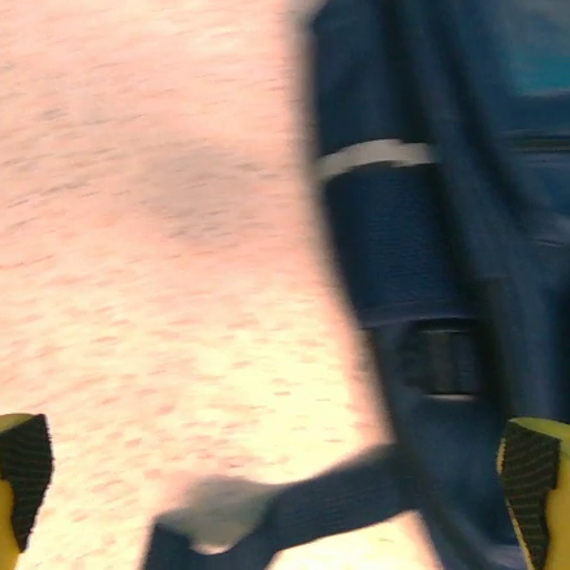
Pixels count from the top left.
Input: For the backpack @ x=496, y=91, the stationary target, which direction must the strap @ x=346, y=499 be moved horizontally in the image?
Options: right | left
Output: right
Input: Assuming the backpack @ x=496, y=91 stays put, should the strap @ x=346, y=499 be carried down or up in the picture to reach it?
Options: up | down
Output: up
